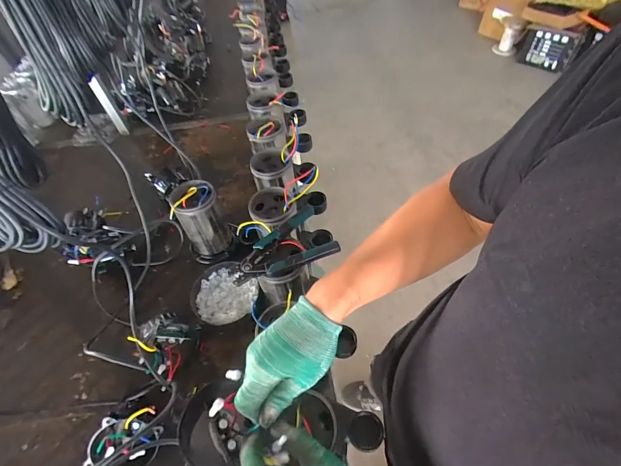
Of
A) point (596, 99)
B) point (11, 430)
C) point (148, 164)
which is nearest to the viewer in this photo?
point (596, 99)

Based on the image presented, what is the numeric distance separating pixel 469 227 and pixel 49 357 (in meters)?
0.858

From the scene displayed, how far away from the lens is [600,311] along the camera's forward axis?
0.552 ft

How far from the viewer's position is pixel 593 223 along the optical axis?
0.600ft

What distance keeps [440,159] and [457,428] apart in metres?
1.890

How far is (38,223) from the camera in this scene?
1.314ft

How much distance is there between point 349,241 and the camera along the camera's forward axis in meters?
1.844

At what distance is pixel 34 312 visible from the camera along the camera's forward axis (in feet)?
2.408

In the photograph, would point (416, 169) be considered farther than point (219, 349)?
Yes

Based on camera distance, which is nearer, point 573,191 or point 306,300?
point 573,191

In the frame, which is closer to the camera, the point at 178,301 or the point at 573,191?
the point at 573,191

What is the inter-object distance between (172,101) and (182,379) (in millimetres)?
949

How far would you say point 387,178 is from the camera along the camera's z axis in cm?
193.6

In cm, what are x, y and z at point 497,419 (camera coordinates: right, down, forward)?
(14.1, 14.1, 23.9)

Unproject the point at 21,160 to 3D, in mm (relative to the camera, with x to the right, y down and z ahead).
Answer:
(-423, -105, 471)

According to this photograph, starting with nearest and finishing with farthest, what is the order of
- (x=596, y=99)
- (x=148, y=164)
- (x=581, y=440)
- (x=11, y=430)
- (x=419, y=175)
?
(x=581, y=440) < (x=596, y=99) < (x=11, y=430) < (x=148, y=164) < (x=419, y=175)

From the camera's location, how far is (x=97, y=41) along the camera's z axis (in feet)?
2.249

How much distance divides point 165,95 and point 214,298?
2.722ft

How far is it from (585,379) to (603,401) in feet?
0.038

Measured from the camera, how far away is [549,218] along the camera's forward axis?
20.9 cm

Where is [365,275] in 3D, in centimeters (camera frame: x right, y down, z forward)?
(6.2, 4.8, 36.0)

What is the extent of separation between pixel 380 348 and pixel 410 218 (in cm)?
114.5

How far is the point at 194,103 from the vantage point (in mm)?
1191
